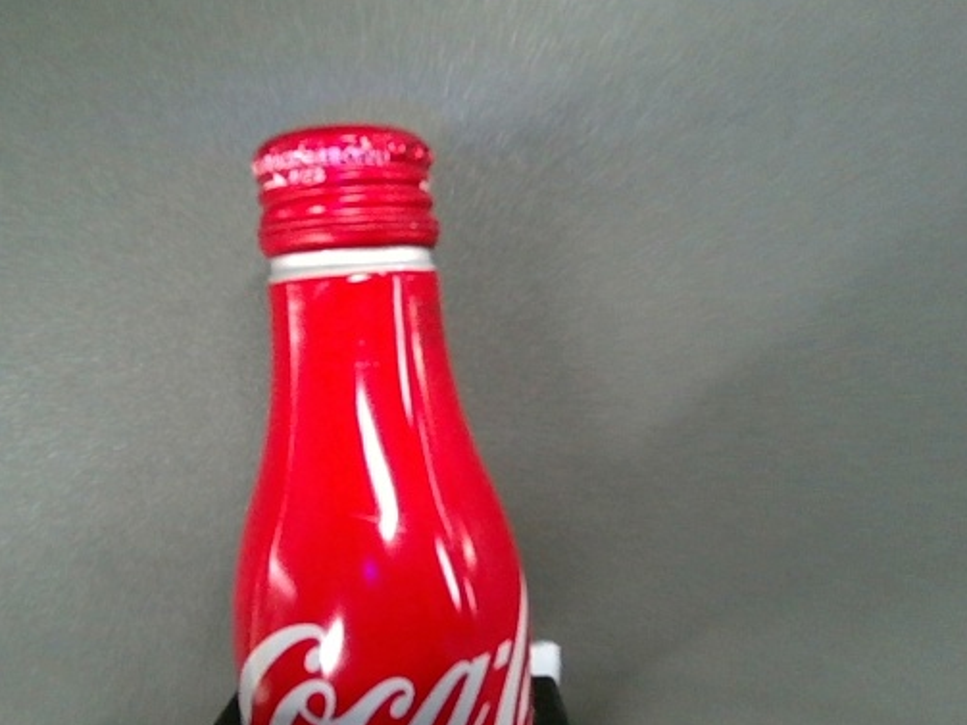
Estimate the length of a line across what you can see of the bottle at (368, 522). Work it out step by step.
Real span ≈ 4.1 cm
Edge pixels: (247, 528), (505, 517)
Span in the image = √((505 - 247)² + (528 - 517)²) = 258 px
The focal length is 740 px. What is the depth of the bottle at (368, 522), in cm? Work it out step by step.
Distance = focal length · real span / span in the image = 740 · 4.1 / 258 = 11.8 cm
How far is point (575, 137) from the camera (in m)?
0.15
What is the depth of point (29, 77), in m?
0.14
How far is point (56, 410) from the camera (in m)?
0.15
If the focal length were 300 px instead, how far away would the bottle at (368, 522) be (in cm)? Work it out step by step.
Distance = focal length · real span / span in the image = 300 · 4.1 / 258 = 4.8 cm
